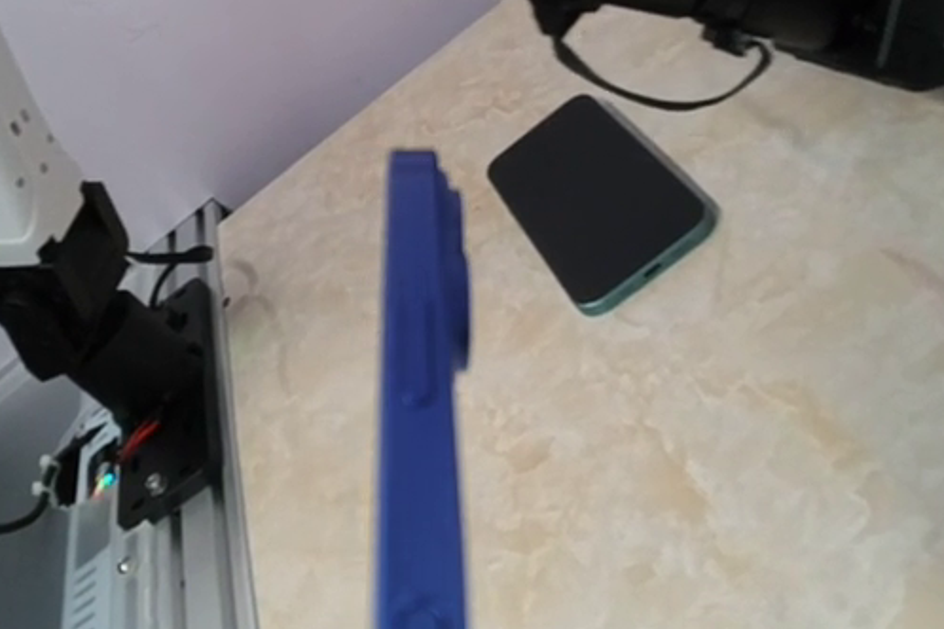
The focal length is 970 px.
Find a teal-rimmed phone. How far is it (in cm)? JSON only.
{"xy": [607, 209], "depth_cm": 43.9}
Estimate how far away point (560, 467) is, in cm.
36.3
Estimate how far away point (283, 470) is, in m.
0.470
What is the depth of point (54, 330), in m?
0.500
